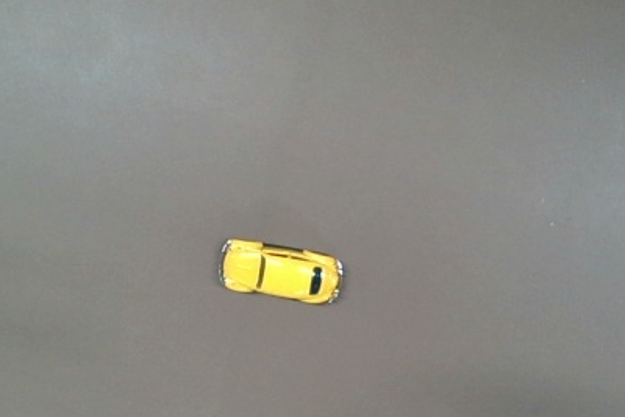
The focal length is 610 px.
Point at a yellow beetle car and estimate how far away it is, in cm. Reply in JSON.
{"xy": [305, 275], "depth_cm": 53.7}
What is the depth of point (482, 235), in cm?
55.8
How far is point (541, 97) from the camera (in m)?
0.541
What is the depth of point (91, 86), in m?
0.562
